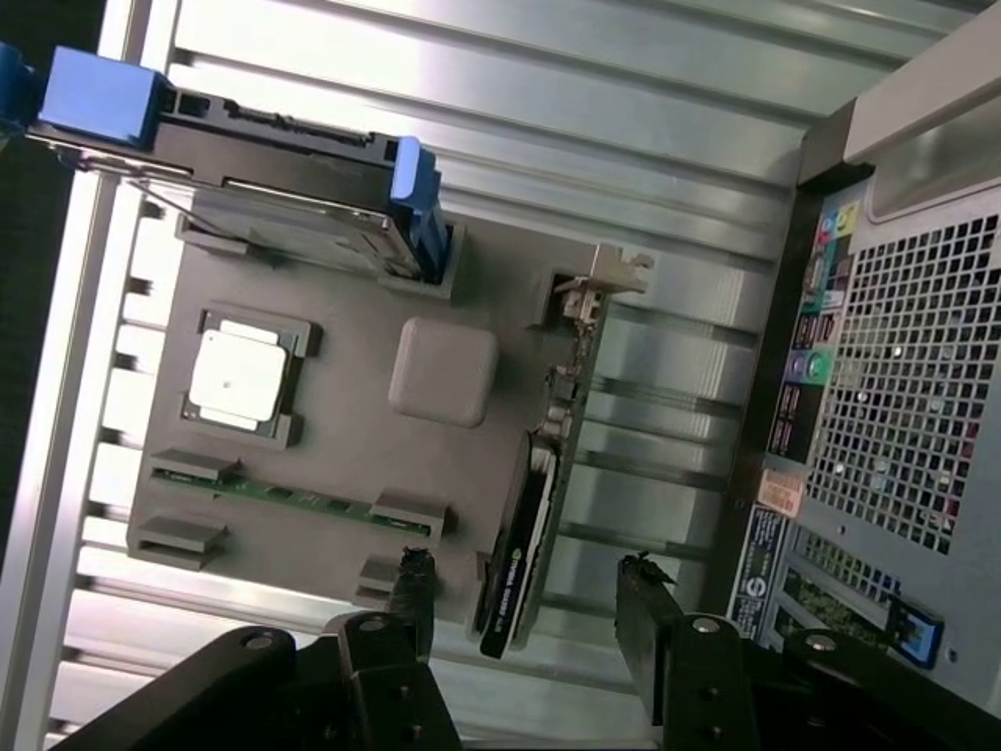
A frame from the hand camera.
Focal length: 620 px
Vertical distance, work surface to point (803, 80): 0.0 centimetres
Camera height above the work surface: 32.6 centimetres
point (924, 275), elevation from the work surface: 10.4 centimetres
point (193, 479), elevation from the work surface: 3.1 centimetres
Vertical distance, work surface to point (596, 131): 0.0 centimetres
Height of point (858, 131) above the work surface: 6.3 centimetres
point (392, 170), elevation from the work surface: 15.7 centimetres
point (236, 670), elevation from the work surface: 24.2 centimetres
